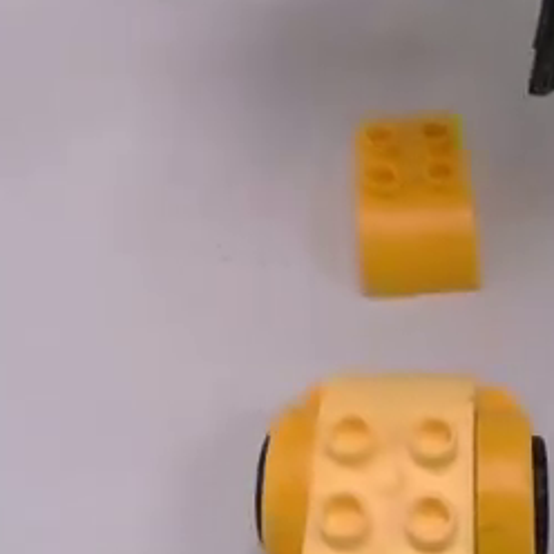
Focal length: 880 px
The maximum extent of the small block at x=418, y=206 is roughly 5.4 centimetres.
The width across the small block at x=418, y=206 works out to 3.1 centimetres.
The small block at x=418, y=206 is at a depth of 23.5 centimetres.
